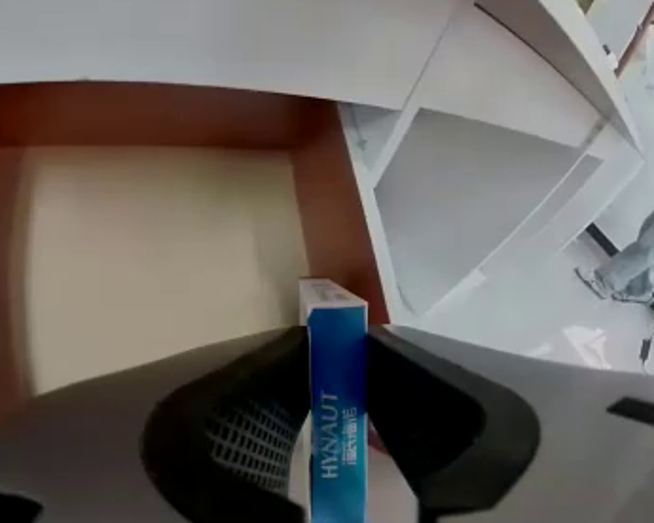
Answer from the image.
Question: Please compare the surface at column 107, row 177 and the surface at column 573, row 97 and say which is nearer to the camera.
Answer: The surface at column 107, row 177

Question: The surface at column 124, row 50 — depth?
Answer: Around 2.8 inches

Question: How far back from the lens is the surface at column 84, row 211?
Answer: Around 7.4 inches

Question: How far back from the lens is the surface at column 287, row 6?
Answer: Around 3.1 inches

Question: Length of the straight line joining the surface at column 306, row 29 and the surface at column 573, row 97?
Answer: Around 13.7 inches

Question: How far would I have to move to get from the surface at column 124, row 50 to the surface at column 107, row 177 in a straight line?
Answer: Around 6.6 inches

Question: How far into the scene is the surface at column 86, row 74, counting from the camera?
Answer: Around 2.8 inches

